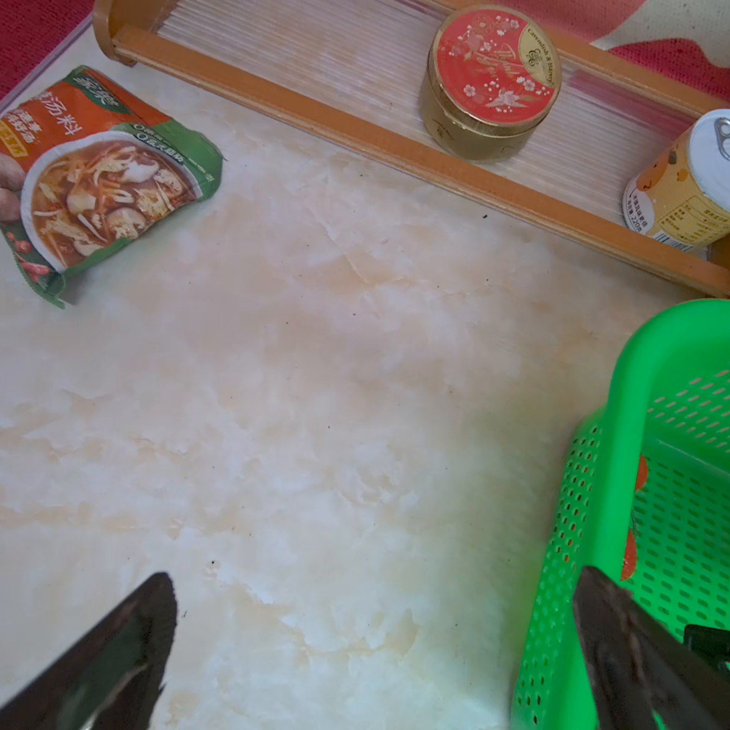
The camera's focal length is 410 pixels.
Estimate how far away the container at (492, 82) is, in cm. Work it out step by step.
Actual size ~ 9.4 cm
Opposite edges: (427, 63), (552, 105)
Size in pixels = sqrt((552 - 427)**2 + (105 - 63)**2) = 132 px
Distance from the camera = focal length * actual size / size in pixels = 410 * 9.4 / 132 = 29.2 cm
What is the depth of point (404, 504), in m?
0.240
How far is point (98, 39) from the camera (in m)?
0.275
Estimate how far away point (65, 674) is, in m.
0.066
